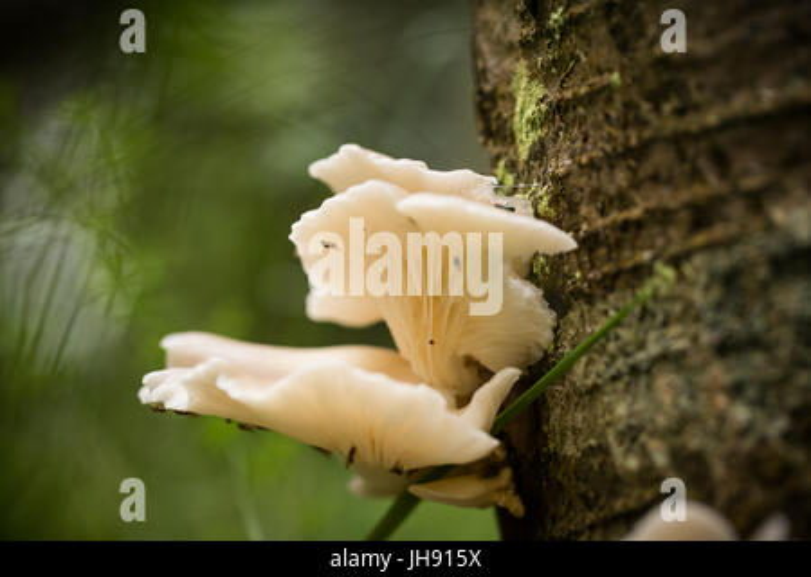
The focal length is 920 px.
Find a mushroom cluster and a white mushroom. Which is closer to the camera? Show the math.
Mushroom cluster: at (420, 325), depth ≈ 19.7 cm
White mushroom: at (330, 402), depth ≈ 17.1 cm
Comparison: 17.1 < 19.7
Answer: white mushroom
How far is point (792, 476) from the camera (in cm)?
14.9
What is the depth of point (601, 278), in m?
0.178
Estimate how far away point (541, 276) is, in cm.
19.7
